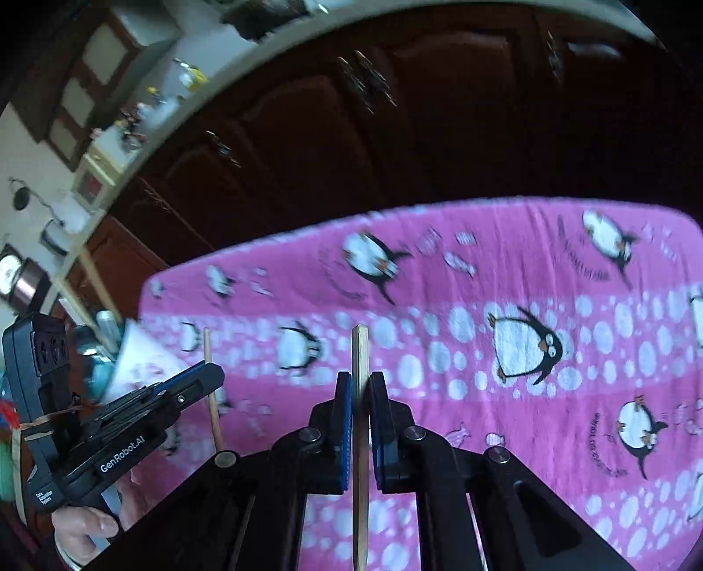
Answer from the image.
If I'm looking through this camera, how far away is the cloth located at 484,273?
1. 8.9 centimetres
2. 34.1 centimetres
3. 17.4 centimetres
3. 17.4 centimetres
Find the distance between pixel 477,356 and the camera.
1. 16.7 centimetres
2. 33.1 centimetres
1. 16.7 centimetres
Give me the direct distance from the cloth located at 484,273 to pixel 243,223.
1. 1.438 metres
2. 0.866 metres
2. 0.866 metres
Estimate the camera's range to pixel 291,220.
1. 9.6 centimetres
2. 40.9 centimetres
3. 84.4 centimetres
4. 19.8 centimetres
3. 84.4 centimetres
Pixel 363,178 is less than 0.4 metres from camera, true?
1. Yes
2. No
2. No
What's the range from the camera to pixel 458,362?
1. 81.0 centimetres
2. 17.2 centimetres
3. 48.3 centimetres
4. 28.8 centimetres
2. 17.2 centimetres
